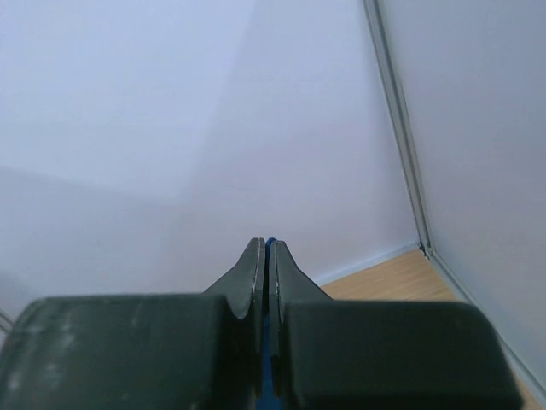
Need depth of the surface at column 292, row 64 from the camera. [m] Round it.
0.69 metres
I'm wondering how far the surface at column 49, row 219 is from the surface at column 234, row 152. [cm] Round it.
49 centimetres
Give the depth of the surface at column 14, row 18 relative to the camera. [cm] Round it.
60 centimetres
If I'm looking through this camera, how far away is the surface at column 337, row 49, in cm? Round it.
69 centimetres
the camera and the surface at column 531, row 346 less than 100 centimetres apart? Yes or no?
Yes
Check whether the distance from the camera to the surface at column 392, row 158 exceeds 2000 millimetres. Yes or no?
No
